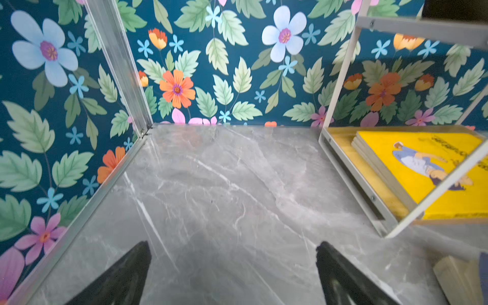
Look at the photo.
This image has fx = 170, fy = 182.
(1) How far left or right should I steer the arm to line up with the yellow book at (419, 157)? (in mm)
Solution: 282 mm to the right, roughly.
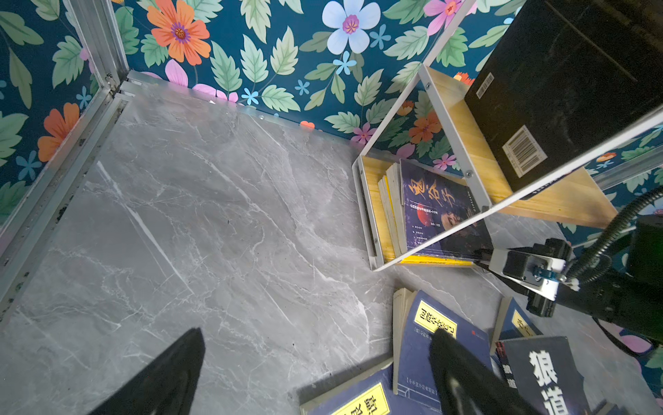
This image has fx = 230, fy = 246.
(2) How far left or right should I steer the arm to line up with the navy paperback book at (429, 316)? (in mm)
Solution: 169 mm to the right, roughly.
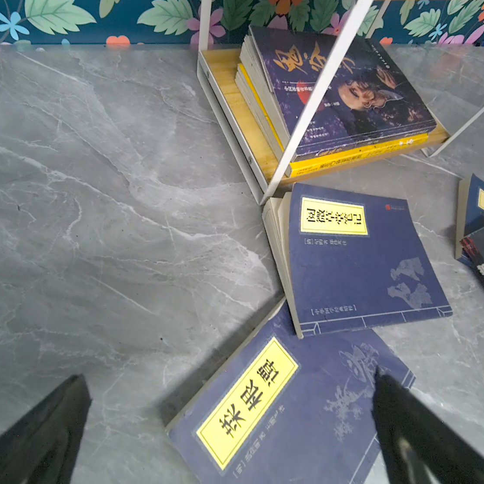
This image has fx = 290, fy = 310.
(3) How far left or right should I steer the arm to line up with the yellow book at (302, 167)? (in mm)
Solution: 75 mm to the right, roughly.
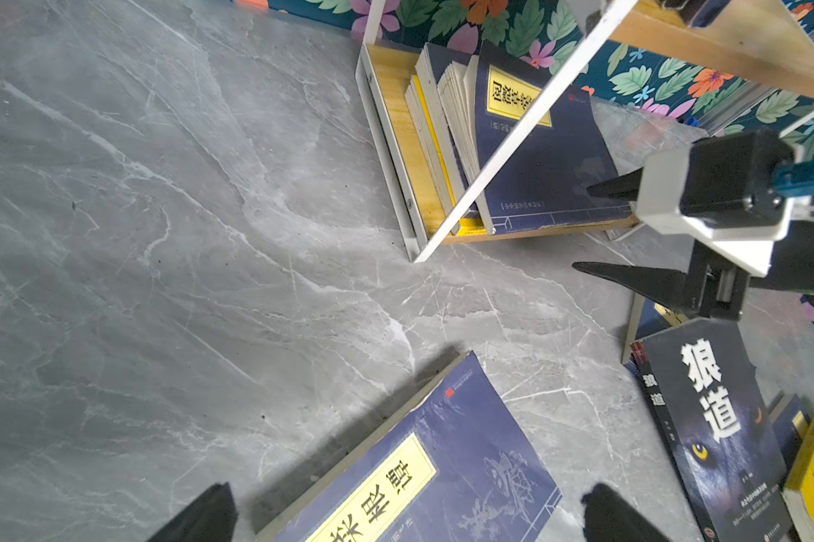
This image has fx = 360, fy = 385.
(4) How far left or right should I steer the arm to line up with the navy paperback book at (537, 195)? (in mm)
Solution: 108 mm to the right, roughly.
